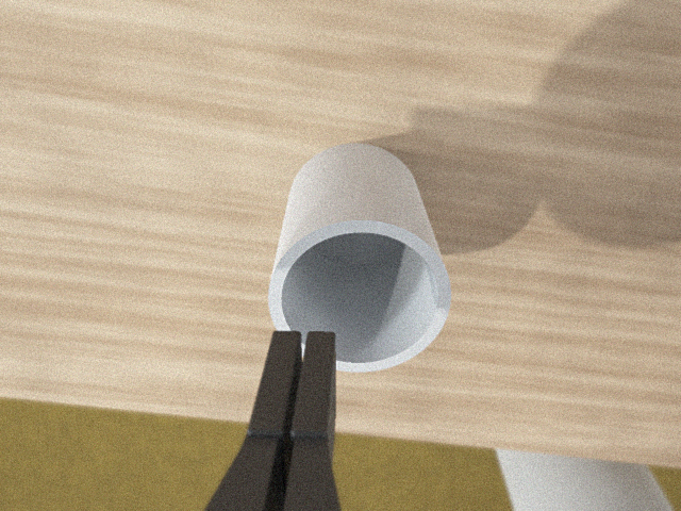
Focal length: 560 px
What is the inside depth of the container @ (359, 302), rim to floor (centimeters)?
5
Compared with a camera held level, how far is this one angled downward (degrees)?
60
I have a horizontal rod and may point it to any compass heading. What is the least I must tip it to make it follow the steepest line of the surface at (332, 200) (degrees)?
89
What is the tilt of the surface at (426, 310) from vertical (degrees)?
1
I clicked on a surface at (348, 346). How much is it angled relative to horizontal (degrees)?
89
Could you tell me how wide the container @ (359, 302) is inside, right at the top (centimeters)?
4
